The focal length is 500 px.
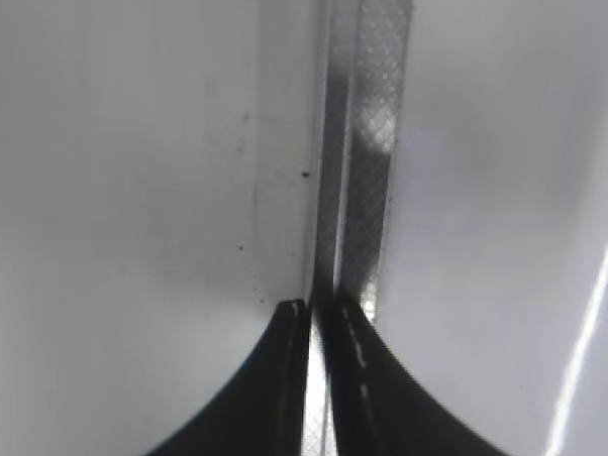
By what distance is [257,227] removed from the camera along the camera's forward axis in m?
0.113

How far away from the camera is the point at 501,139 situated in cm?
10.6

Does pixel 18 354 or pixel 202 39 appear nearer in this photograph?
pixel 202 39

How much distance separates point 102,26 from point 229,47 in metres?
0.025

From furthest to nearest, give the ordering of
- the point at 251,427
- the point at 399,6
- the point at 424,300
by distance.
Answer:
1. the point at 424,300
2. the point at 399,6
3. the point at 251,427

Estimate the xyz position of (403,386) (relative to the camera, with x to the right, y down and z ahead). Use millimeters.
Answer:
(16, 26, 82)

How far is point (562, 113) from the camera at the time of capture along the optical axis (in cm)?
10.5

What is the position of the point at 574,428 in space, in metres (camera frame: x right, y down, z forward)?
(0.074, 0.055, 0.141)

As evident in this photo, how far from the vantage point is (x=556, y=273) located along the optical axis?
120mm

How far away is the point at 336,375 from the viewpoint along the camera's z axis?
0.319 feet

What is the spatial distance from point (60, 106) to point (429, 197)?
3.17 inches

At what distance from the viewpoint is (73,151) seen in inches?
4.13

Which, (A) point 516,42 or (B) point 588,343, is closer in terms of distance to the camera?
(A) point 516,42

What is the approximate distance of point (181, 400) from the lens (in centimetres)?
13.3

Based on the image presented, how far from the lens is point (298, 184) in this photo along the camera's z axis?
0.358 ft

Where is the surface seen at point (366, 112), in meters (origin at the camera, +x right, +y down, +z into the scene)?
(0.013, -0.024, 0.104)

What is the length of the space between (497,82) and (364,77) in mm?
27

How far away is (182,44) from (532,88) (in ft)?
0.236

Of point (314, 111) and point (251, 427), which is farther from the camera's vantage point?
point (314, 111)

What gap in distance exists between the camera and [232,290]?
4.70 inches

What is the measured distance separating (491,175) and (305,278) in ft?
0.158

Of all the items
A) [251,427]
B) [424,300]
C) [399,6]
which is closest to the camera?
[251,427]

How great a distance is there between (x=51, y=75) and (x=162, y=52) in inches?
0.89
